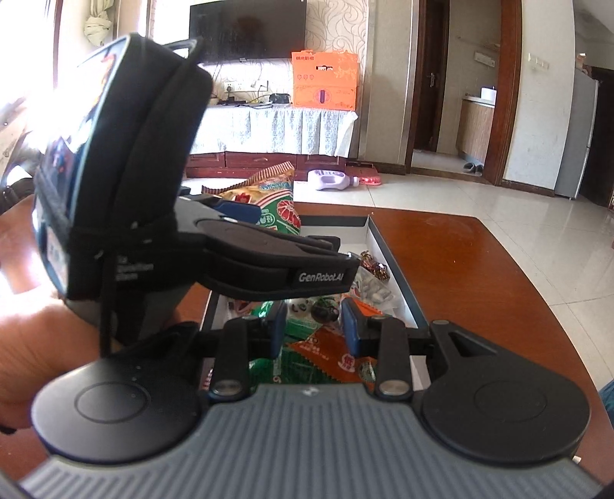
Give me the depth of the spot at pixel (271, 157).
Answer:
approximately 188 centimetres
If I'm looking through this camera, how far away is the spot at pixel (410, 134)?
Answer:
approximately 212 centimetres
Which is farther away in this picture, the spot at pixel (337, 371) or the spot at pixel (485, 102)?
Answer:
the spot at pixel (485, 102)
